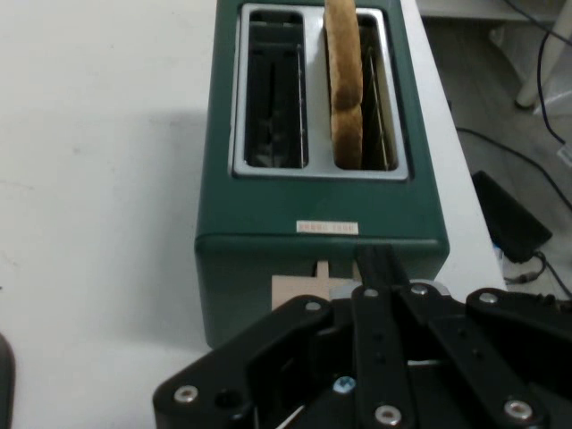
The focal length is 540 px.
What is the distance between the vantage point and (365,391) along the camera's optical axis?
101 millimetres

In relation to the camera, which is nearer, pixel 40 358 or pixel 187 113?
pixel 40 358

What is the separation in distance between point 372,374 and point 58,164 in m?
0.437

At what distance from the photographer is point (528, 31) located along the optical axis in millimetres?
1318

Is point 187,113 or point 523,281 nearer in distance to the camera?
point 187,113

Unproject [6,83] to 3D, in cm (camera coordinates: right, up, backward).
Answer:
(-27.1, 12.7, -52.9)

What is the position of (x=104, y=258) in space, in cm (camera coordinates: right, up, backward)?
(-14.4, -3.5, -42.8)

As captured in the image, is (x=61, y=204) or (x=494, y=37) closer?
(x=61, y=204)

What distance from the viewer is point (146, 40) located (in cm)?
57.6

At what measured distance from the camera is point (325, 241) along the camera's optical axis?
0.874 ft

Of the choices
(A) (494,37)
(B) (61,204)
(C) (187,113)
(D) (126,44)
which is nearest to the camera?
(B) (61,204)

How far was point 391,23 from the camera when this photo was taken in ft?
1.176

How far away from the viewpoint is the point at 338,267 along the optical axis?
0.277 metres

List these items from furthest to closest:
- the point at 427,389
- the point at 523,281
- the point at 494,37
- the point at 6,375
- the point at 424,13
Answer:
the point at 494,37
the point at 424,13
the point at 523,281
the point at 6,375
the point at 427,389

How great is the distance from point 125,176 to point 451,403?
0.412 metres

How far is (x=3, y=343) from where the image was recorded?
0.380 m

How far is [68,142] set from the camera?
492 mm

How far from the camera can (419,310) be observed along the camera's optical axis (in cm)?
14.1

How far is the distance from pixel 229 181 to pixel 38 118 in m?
0.310

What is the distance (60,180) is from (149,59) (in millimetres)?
169

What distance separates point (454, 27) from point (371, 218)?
138.6 centimetres

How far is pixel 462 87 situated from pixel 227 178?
1.210 m

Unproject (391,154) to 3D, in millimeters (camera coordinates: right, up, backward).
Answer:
(59, 34, -308)
